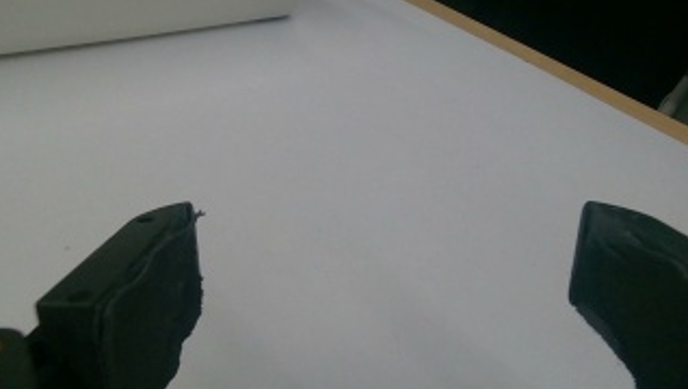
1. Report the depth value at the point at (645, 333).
78mm
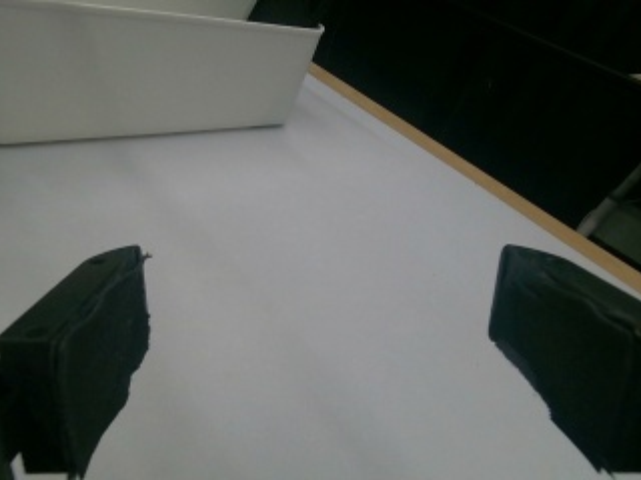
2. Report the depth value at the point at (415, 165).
461mm
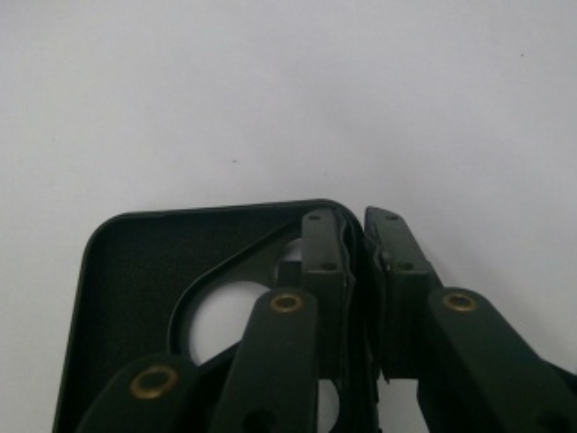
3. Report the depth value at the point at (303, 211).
102mm
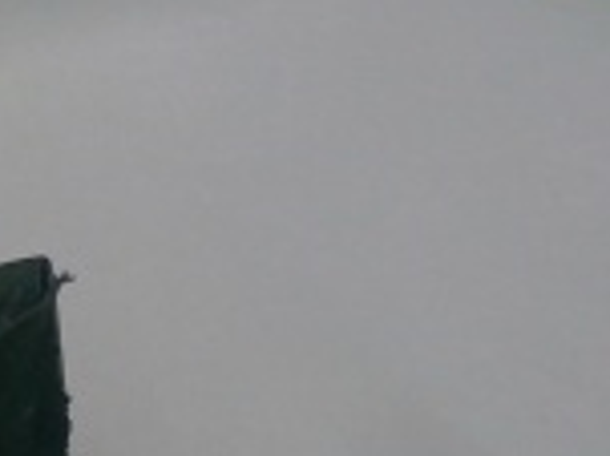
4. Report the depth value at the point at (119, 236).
229mm
